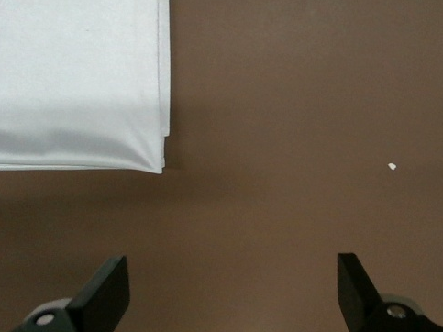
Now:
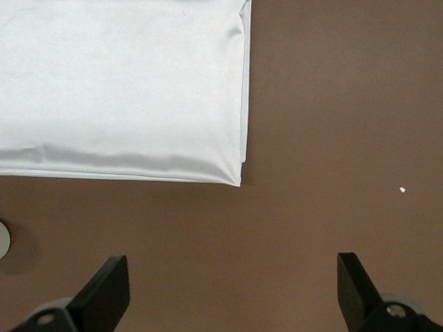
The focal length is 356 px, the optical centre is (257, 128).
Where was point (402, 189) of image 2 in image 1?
[391, 165]
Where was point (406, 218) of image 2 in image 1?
[396, 205]
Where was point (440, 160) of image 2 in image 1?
[442, 124]
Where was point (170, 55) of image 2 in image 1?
out of view
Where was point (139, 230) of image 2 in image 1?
[13, 245]
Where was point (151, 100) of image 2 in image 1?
[11, 42]
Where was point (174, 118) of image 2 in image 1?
[53, 71]
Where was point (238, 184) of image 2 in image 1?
[158, 170]
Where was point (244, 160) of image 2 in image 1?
[167, 132]
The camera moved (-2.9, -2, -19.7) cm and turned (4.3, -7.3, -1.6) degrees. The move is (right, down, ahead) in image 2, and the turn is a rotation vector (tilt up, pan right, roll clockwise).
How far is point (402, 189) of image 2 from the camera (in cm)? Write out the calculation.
Match in image 1: (391, 165)
Lens distortion: small
Corrected for the turn = (391, 165) rotated by (-4.3, 7.3, 1.6) degrees = (446, 200)
Shift in x = 446 − 402 = 44 px
Pixels from centre = 446 − 257 = 189 px
Depth = (focal length × move right − pixels from centre × move ahead) ÷ shift = (356 × (-2.9) − 189 × (-19.7)) ÷ 44 = (-1032.4 − (-3723.3)) ÷ 44 = 2690.9 ÷ 44 = 61.2 cm
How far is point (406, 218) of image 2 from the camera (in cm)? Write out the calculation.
Match in image 1: (396, 205)
Lens distortion: small
Corrected for the turn = (396, 205) rotated by (-4.3, 7.3, 1.6) degrees = (452, 244)
Shift in x = 452 − 406 = 46 px
Pixels from centre = 452 − 257 = 195 px
Depth = (focal length × move right − pixels from centre × move ahead) ÷ shift = (356 × (-2.9) − 195 × (-19.7)) ÷ 46 = (-1032.4 − (-3841.5)) ÷ 46 = 2809.1 ÷ 46 = 61.1 cm
